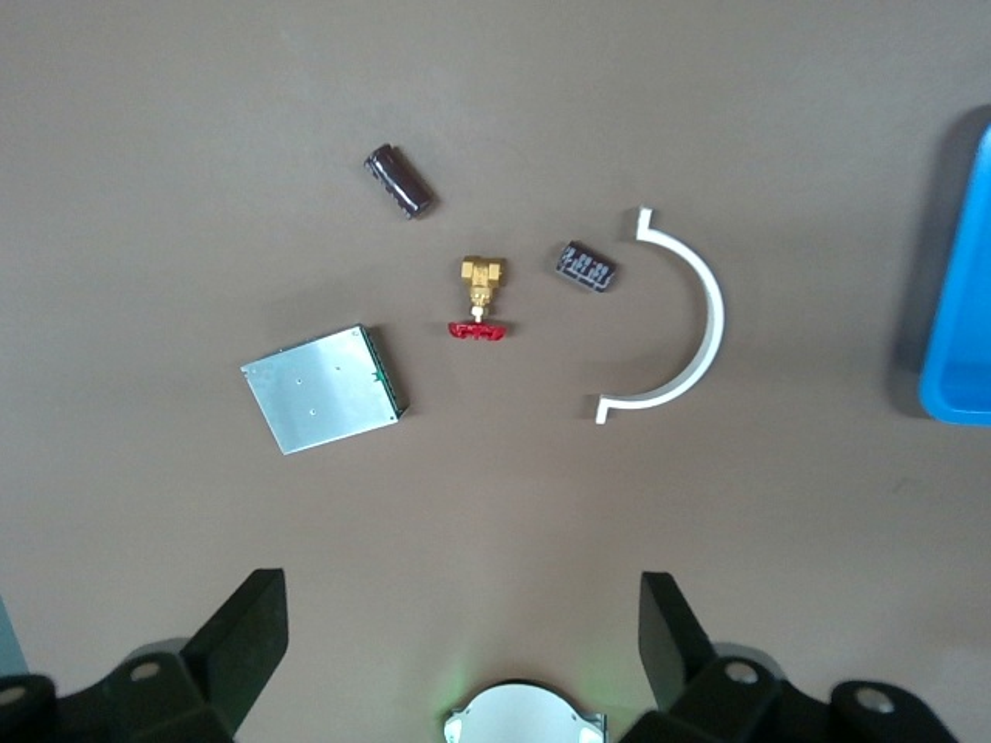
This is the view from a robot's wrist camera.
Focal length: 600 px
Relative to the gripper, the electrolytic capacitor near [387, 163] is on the left.
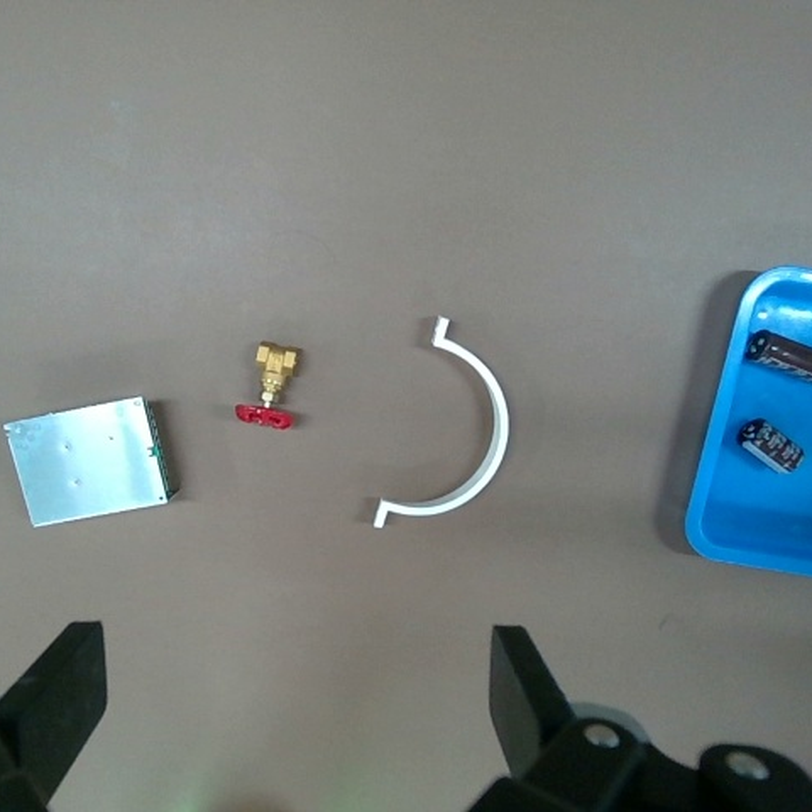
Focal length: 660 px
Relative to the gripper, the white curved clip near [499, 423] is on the right.
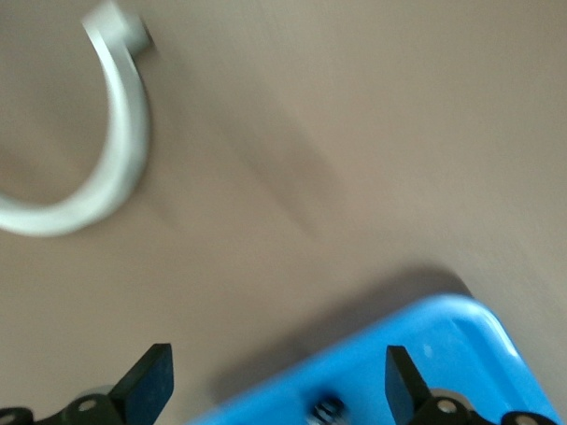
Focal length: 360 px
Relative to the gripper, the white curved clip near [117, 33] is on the left.
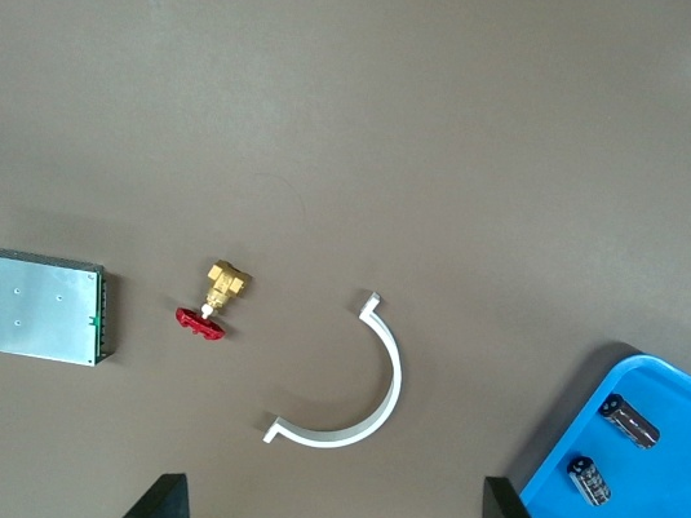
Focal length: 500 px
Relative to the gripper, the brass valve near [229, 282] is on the left.
